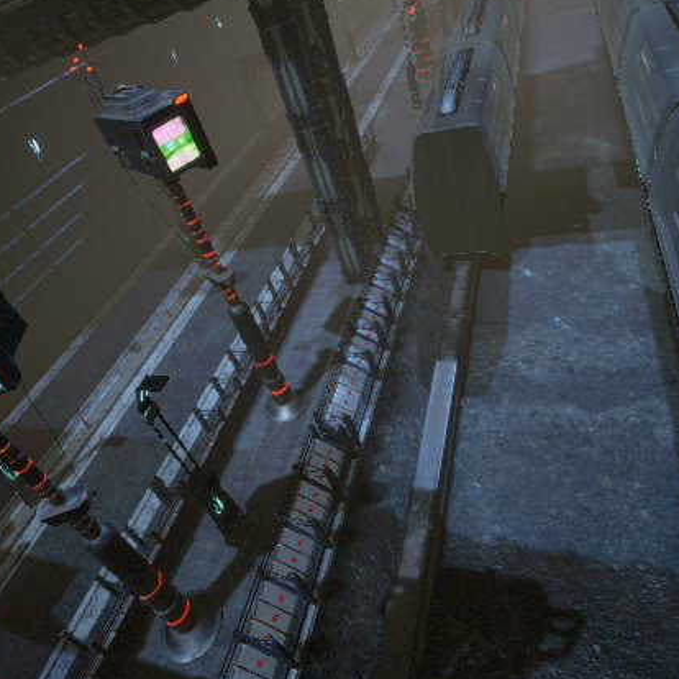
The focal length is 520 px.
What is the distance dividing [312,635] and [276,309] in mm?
10930

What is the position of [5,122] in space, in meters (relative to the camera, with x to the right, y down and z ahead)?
(-13.24, -8.61, 19.22)

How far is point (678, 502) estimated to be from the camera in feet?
40.2

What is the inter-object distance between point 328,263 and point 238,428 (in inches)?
328

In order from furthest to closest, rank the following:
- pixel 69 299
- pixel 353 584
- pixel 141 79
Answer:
1. pixel 141 79
2. pixel 69 299
3. pixel 353 584

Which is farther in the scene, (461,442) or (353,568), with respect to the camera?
(461,442)

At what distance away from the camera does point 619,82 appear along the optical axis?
67.5 feet

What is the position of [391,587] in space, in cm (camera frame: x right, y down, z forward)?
(104, 527, 1176)

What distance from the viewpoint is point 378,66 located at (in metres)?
40.0

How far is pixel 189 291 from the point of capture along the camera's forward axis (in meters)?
22.7

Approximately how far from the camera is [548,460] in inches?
542

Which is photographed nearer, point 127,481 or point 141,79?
point 127,481

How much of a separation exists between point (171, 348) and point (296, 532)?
10320 millimetres

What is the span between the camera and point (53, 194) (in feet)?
69.8

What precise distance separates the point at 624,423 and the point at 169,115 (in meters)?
12.9

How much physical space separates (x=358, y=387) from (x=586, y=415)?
19.5 ft

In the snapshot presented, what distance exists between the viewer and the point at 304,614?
11312 mm

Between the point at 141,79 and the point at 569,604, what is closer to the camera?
the point at 569,604

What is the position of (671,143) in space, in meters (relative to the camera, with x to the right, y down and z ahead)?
(8.29, -4.98, 13.60)

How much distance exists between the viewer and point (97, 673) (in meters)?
11.0

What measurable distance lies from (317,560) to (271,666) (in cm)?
223

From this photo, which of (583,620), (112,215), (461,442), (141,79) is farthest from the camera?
(141,79)

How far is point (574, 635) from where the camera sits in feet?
36.1
